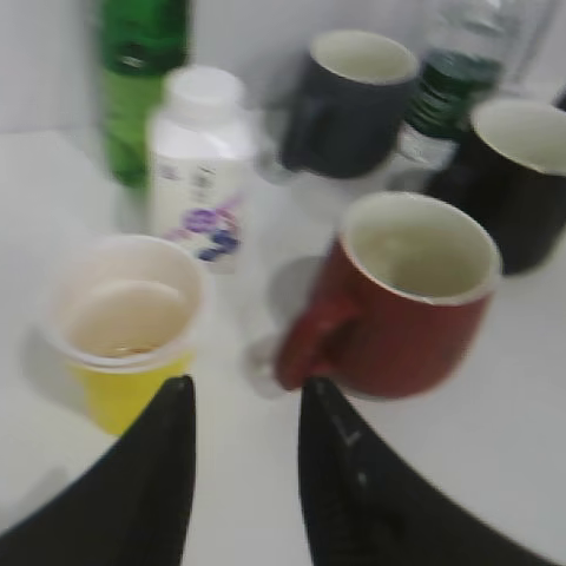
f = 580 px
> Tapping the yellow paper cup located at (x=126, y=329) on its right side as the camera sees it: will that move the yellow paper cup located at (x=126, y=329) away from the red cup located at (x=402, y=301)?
Yes
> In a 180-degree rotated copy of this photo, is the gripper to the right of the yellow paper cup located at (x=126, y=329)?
No
